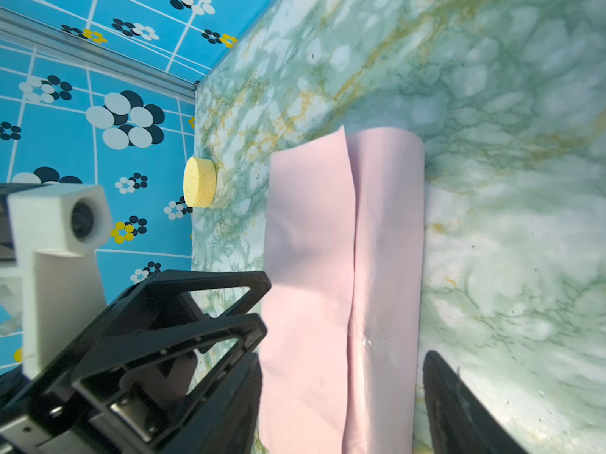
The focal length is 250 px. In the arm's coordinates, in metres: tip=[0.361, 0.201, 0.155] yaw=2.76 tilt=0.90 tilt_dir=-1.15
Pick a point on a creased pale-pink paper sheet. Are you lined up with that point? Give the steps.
Creased pale-pink paper sheet: at (336, 401)
Where the gripper would land if lowered vertically: (460, 304)
Offset right in the picture: about -0.062 m
Offset up in the picture: about -0.058 m
Picture right, in the arm's axes = (cos(yaw), sin(yaw)) = (cos(2.76), sin(2.76)) = (-0.928, 0.372)
Picture up, in the arm's axes = (-sin(yaw), cos(yaw)) = (-0.372, -0.928)
Move = offset right * picture right + offset up * picture up = -0.062 * (-0.928, 0.372) + (-0.058) * (-0.372, -0.928) = (0.079, 0.031) m
Goal = tip + move = (0.361, 0.201) + (0.079, 0.031) = (0.440, 0.232) m
Length of the move = sqrt(0.079^2 + 0.031^2) = 0.085 m
Lined up (within 0.02 m)? 0.085 >= 0.02, so no
